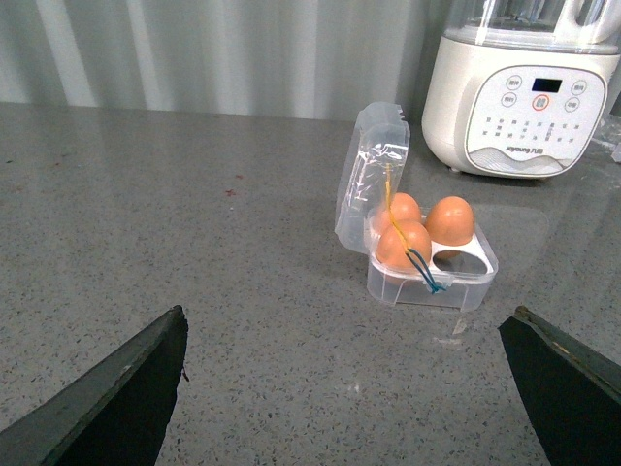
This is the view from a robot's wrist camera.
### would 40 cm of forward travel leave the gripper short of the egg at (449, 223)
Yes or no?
No

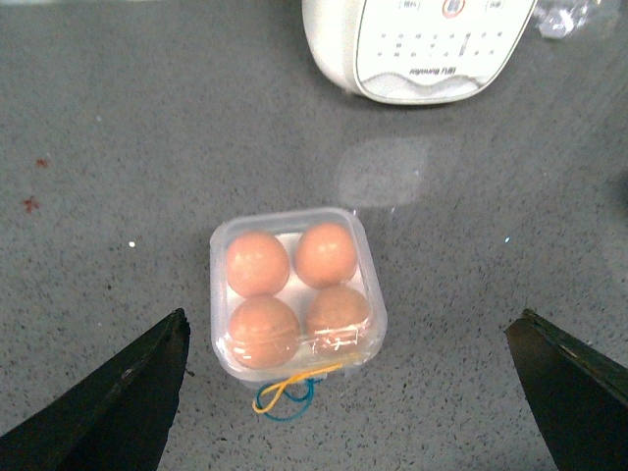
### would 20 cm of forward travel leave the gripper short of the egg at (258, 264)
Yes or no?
No

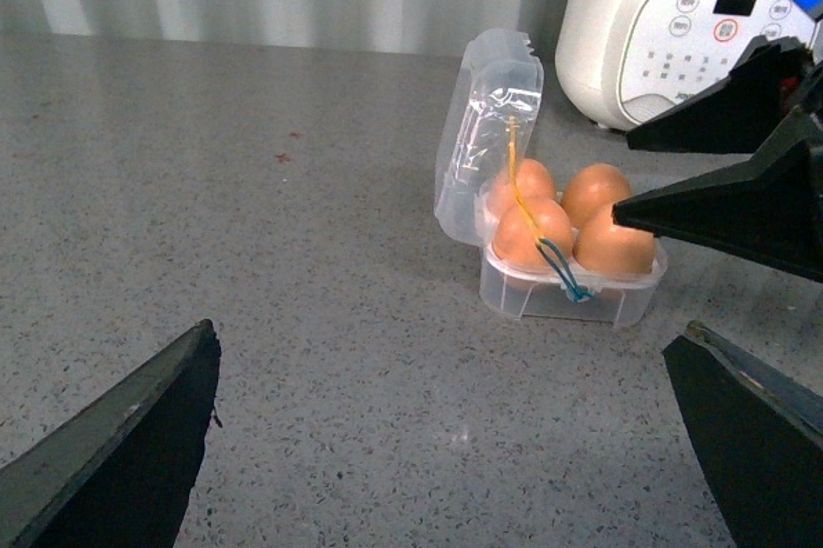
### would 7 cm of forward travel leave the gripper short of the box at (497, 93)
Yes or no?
Yes

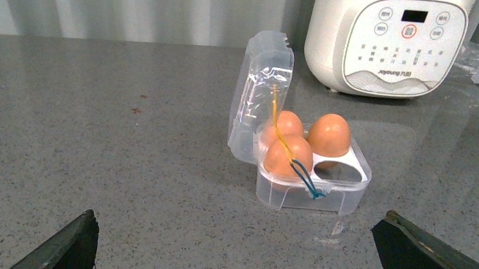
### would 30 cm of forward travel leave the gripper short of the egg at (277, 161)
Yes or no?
No

